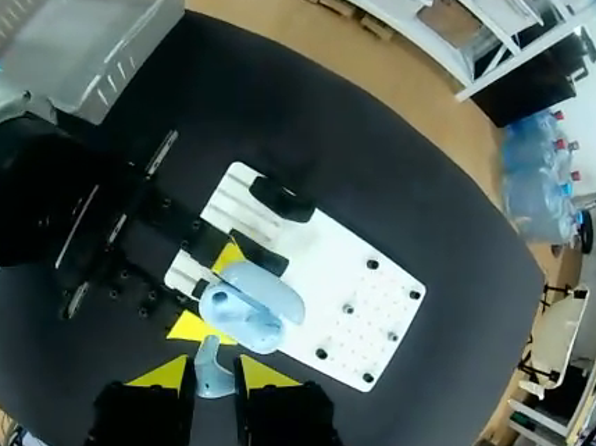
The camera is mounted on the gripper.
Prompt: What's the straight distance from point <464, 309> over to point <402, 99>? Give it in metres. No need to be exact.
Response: The distance is about 1.22 metres.

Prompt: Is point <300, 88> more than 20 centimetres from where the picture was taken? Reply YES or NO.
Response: YES

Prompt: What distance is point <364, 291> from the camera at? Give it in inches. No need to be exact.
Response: Maybe 13 inches.

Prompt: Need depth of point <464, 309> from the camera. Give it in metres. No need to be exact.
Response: I'd estimate 0.40 metres.

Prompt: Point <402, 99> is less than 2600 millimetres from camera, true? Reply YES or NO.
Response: YES

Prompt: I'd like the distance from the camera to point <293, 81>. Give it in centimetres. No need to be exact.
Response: About 35 centimetres.

